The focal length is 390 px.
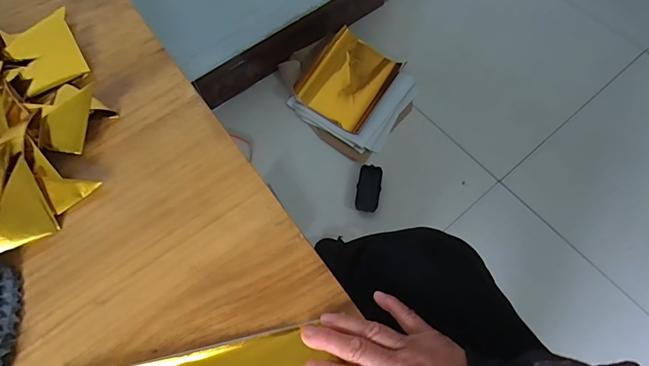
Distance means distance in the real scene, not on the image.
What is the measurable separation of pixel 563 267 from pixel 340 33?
76.7 cm

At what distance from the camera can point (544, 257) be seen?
0.89 meters

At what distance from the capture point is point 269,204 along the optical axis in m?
0.38

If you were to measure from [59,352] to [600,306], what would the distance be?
986 mm

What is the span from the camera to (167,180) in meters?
0.40

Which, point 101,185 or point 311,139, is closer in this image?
point 101,185

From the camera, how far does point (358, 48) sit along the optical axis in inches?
38.68

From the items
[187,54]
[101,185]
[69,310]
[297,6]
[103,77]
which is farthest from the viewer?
[297,6]

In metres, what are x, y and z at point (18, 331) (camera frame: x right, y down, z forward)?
(-0.265, 0.129, 0.336)

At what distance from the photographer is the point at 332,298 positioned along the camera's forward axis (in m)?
0.35

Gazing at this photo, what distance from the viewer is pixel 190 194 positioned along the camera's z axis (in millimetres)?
390

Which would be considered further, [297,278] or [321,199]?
[321,199]

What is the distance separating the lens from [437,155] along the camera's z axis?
2.966 ft

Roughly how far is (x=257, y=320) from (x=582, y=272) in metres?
0.81

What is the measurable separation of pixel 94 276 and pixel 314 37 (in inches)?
32.03

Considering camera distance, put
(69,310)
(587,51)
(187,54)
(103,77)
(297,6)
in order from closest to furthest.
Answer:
(69,310)
(103,77)
(187,54)
(297,6)
(587,51)

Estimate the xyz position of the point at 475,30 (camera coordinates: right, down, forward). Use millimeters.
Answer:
(477, -481, 1223)

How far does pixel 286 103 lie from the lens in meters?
0.97

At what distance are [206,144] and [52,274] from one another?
0.18m

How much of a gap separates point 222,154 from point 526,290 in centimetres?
84.4

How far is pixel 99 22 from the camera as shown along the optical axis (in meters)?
0.48

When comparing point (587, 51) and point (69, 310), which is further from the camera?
point (587, 51)

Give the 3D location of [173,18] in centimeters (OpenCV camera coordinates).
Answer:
(-30.0, -32.5, 76.8)
